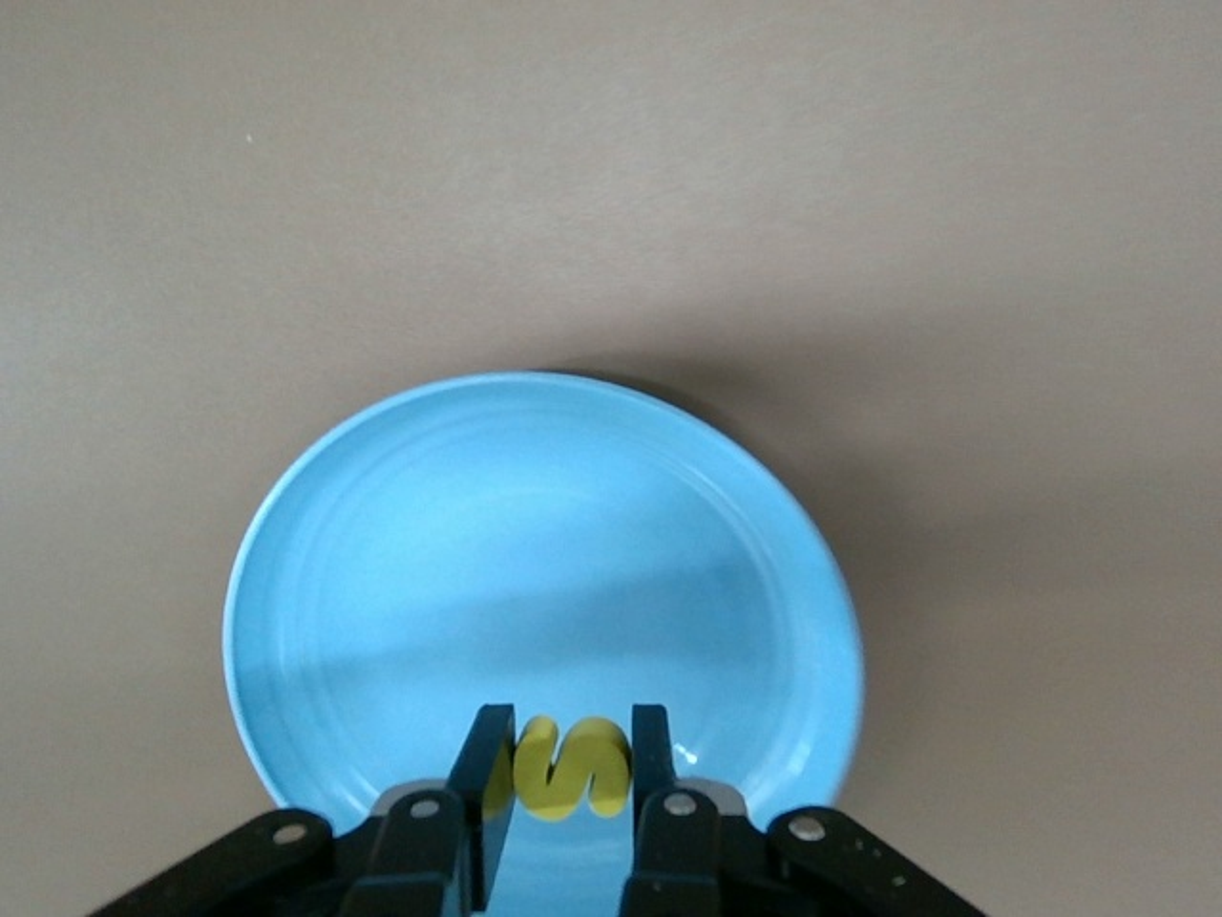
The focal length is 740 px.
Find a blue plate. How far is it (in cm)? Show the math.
Pixel: (545, 543)
Edges: (227, 604), (846, 596)
Apparent span = sqrt((846 - 227)**2 + (604 - 596)**2) = 619 px
Actual span ~ 19.0 cm
Distance = focal length * actual span / apparent span = 740 * 19.0 / 619 = 22.7 cm
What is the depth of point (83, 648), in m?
0.267
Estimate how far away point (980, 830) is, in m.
0.259
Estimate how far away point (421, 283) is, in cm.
22.6
